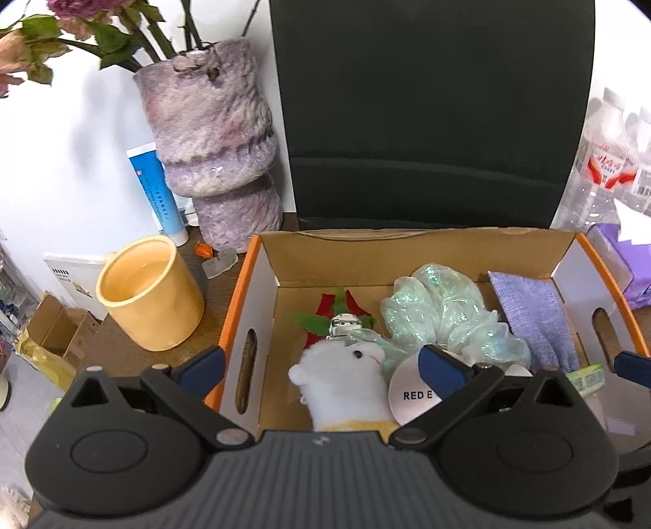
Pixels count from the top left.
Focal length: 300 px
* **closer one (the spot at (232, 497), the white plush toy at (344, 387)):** the spot at (232, 497)
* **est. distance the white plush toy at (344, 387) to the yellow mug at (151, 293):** 0.173 m
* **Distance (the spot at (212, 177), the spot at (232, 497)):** 0.275 m
